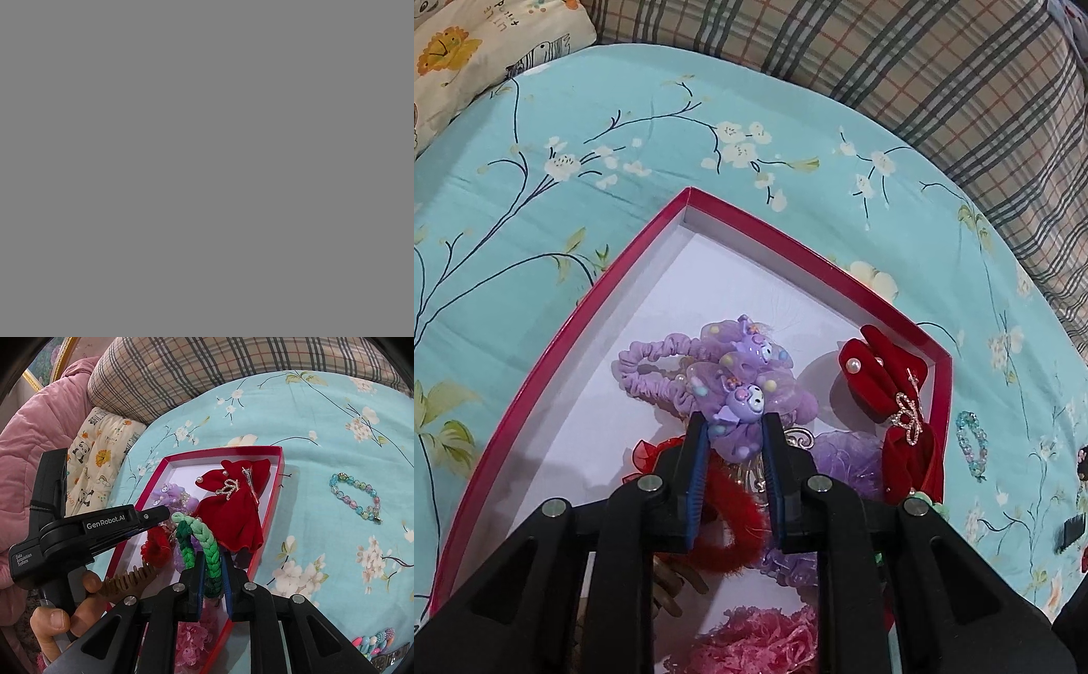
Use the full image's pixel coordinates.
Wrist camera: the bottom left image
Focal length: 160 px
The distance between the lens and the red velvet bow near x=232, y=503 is 131mm.
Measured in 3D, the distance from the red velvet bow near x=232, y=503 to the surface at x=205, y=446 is 162mm.
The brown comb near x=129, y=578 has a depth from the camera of 173mm.
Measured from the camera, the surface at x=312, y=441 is 159mm away.
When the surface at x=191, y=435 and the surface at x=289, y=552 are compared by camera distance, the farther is the surface at x=191, y=435.
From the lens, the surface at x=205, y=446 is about 251mm away.
